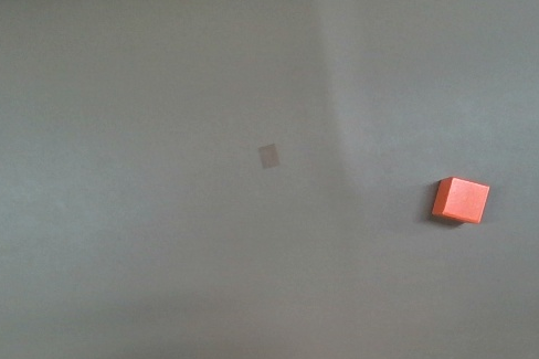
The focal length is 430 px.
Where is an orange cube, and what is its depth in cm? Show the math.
Location: (461, 200)
Edges: (437, 194), (484, 206)
Span in the image = sqrt((484 - 437)**2 + (206 - 194)**2) = 49 px
Actual span ~ 6.0 cm
Distance = focal length * actual span / span in the image = 430 * 6.0 / 49 = 52.7 cm
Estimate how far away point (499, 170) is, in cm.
57.9
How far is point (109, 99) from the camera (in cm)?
57.9
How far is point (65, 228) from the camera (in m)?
0.593
